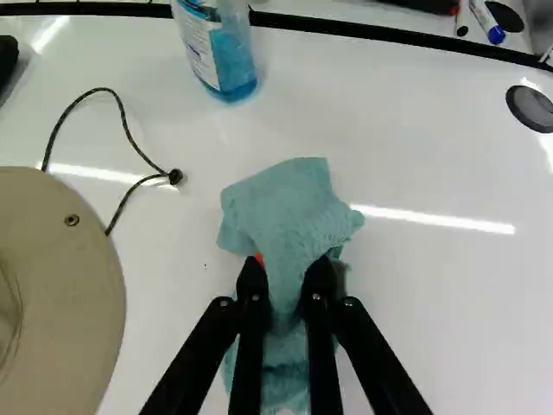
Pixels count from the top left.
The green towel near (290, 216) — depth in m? 0.147 m
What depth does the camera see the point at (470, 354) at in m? 0.189 m
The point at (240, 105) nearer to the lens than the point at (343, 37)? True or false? true
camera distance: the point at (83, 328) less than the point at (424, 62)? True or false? true
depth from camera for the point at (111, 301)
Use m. 0.185 m
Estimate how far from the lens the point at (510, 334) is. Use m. 0.195 m
